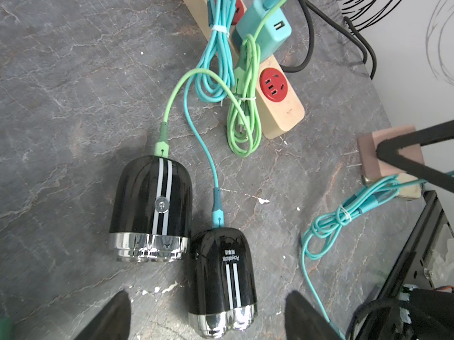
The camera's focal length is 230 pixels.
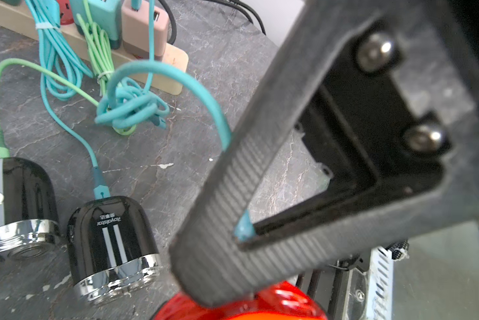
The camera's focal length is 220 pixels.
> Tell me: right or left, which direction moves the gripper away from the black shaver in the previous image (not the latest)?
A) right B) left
A) right
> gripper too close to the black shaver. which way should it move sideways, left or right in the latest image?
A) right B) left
A) right
